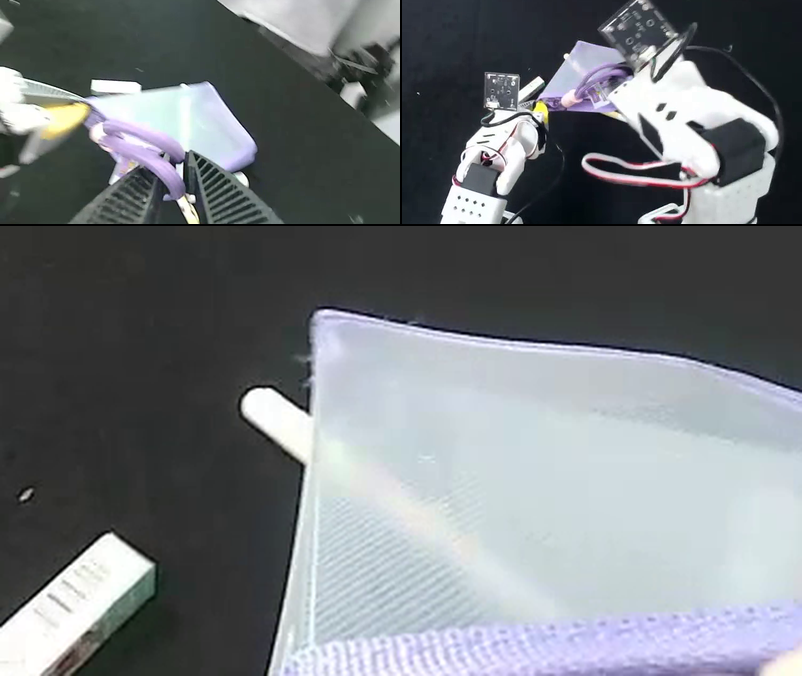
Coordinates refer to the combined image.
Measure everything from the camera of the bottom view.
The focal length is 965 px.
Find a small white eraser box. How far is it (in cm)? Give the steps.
Location: (43, 642)
Endpoints: (19, 611), (76, 671)
Span in the image = √((76 − 19)² + (671 − 611)²) = 83 px
Physical span ≈ 2.1 cm
Depth = focal length × physical span ÷ span in the image = 965 × 2.1 ÷ 83 = 24.4 cm
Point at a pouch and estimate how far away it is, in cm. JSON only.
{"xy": [594, 533], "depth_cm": 25.3}
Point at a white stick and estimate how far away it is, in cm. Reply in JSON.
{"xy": [276, 416], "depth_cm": 28.4}
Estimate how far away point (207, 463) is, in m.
0.28
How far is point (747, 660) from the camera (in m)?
0.14
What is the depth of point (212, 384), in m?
0.29
